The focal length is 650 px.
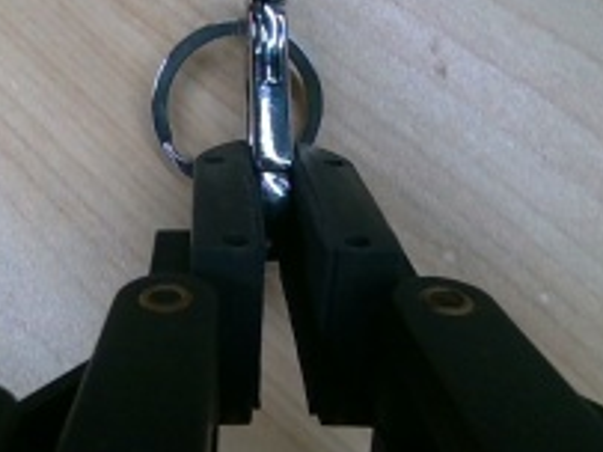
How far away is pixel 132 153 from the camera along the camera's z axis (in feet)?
0.372

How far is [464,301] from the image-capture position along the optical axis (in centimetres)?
7.5

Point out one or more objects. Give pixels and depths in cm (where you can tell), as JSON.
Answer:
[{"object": "key ring", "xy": [164, 96]}, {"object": "metal clasp", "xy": [268, 99], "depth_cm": 9.3}]

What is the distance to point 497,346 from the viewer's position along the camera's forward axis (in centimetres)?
6.8

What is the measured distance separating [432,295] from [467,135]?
0.187 ft

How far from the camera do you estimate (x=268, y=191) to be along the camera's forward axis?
0.313 ft

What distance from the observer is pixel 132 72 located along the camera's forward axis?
11.2 cm

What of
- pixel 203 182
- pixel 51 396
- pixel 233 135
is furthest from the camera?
pixel 233 135

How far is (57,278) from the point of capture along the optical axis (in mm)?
113

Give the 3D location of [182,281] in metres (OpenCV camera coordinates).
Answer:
(-0.014, 0.006, 0.075)

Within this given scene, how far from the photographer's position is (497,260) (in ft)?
0.420

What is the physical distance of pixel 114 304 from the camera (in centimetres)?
7.0

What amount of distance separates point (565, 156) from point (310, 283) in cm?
6.9

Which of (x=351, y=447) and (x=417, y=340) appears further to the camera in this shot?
(x=351, y=447)

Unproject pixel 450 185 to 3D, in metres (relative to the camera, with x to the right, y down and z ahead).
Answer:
(0.027, -0.008, 0.125)

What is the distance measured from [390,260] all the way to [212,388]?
0.028m

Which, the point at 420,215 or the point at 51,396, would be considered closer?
the point at 51,396

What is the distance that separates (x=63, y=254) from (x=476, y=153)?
3.09 inches
